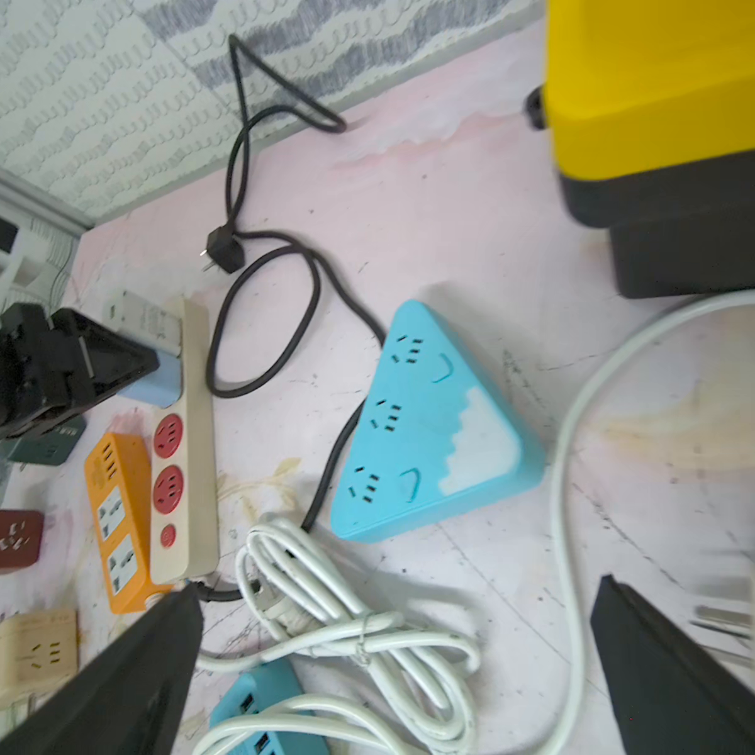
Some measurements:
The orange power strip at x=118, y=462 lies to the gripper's left.
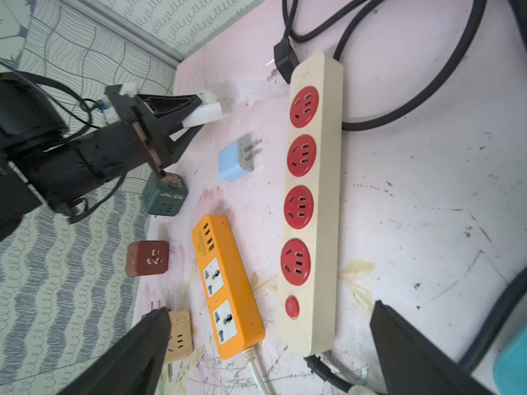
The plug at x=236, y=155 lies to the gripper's left.
